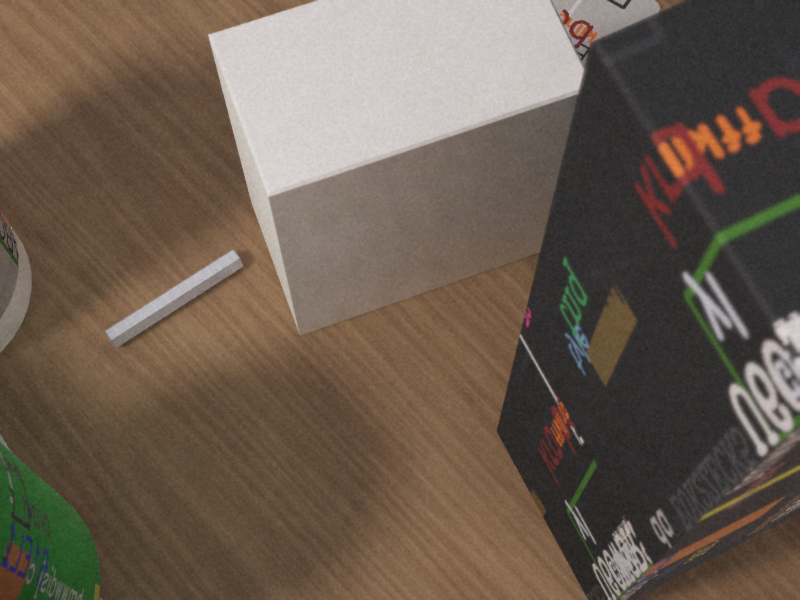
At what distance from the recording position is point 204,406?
0.393 meters

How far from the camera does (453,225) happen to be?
36.5 cm

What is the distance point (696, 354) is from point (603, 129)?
3.9 cm

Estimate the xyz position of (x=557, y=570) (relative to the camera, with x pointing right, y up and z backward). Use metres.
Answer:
(0.046, -0.079, -0.374)

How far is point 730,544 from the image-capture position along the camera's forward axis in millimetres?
356

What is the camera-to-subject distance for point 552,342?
0.284 meters

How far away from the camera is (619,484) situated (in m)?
0.283

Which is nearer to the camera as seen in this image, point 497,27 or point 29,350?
point 497,27

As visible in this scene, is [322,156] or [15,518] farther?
[322,156]

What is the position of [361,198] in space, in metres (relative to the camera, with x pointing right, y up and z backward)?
(-0.010, 0.026, -0.328)

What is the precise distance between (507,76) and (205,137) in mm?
141

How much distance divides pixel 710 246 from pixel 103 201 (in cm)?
27.6

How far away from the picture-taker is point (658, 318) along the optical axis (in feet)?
0.703

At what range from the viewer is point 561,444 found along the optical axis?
0.318 meters

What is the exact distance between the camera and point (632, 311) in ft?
0.738

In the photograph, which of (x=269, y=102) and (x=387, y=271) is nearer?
(x=269, y=102)

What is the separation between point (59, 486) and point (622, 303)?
0.713 feet
